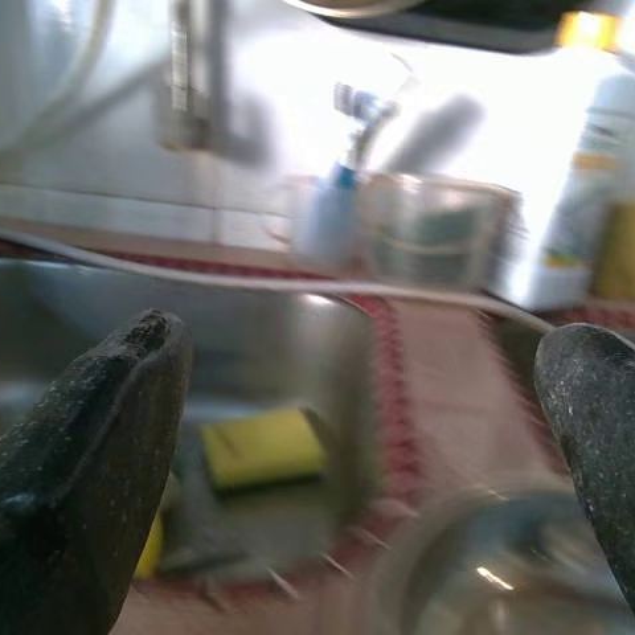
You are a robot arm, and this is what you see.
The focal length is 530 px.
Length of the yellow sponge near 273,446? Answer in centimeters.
around 9.4 centimeters

